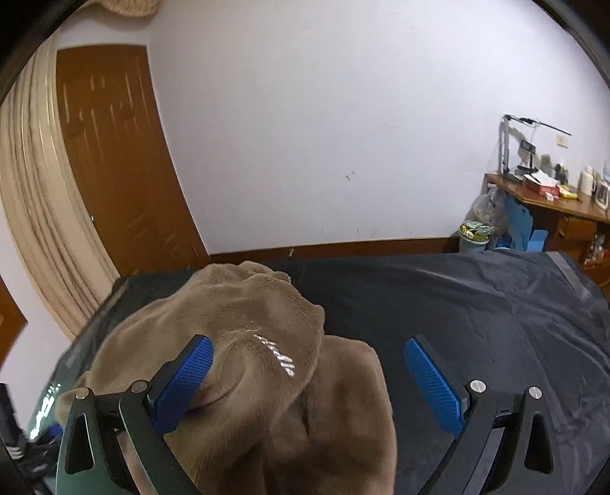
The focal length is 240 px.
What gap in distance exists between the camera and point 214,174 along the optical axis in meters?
1.602

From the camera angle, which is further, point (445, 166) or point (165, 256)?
point (165, 256)

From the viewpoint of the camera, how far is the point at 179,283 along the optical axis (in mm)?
478

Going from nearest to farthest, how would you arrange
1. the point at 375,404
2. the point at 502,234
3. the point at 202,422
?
the point at 202,422
the point at 375,404
the point at 502,234

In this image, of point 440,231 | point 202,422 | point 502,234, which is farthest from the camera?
point 440,231

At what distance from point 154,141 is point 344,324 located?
1.864 metres

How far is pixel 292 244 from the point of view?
1.825 m

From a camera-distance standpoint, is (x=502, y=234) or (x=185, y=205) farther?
(x=185, y=205)

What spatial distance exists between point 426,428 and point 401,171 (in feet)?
4.793

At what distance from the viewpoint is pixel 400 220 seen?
152.3 centimetres

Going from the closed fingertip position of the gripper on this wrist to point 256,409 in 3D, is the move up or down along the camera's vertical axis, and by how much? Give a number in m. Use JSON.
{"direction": "down", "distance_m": 0.053}

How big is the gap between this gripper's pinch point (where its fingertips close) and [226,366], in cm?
6.7

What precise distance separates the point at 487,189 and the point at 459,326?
146.7cm

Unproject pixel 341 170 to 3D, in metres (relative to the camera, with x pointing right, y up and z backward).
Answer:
(0.200, 0.610, -1.420)

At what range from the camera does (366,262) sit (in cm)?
41.5

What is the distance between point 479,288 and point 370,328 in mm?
193

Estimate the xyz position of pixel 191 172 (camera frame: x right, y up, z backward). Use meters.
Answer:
(-0.947, 0.751, -1.615)

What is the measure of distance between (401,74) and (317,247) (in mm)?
1368

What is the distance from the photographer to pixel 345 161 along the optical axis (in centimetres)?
137.7

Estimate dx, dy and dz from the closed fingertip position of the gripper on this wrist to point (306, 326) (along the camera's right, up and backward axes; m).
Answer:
(-0.004, -0.014, -0.063)

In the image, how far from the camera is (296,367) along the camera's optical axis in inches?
6.30

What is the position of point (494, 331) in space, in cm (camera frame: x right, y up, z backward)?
(24.7, -8.7, -23.4)

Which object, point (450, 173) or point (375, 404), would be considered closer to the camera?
point (375, 404)

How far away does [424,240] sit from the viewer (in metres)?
1.562

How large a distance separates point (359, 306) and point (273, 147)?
140.6 cm

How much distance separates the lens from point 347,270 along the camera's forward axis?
0.407m

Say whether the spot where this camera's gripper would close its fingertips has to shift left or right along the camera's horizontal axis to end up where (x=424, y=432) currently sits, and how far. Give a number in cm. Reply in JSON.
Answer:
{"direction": "right", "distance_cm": 11.1}
